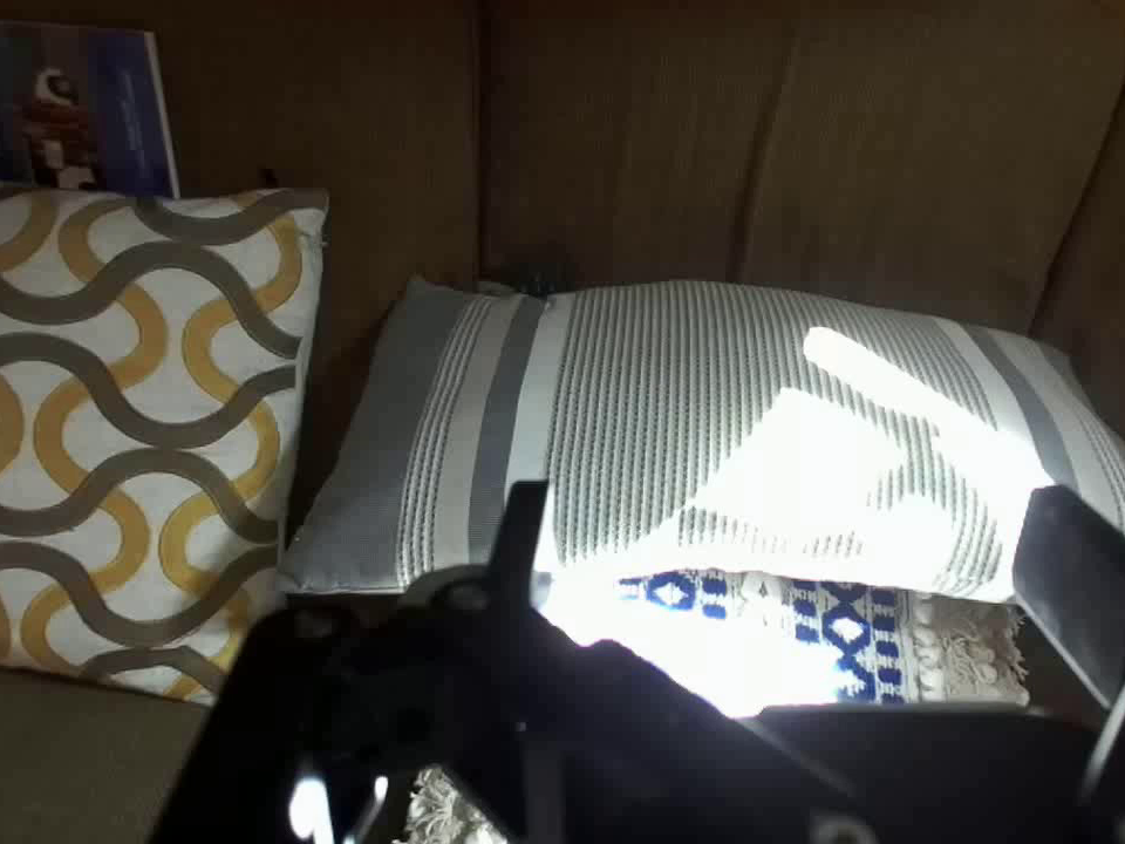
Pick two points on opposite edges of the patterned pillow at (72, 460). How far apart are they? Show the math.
Real size ≈ 40.6 cm
Edges: (56, 672), (94, 192)
Apparent size = √((94 − 56)² + (672 − 192)²) = 482 px
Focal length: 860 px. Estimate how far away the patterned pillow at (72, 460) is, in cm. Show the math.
Distance from the camera = focal length × real size / apparent size = 860 × 40.6 / 482 = 72.4 cm
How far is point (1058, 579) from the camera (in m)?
0.145
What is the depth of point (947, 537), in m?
0.540
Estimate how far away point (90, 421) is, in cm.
70.5
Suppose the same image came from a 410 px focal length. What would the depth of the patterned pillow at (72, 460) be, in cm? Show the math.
Distance from the camera = focal length × real size / apparent size = 410 × 40.6 / 482 = 34.5 cm
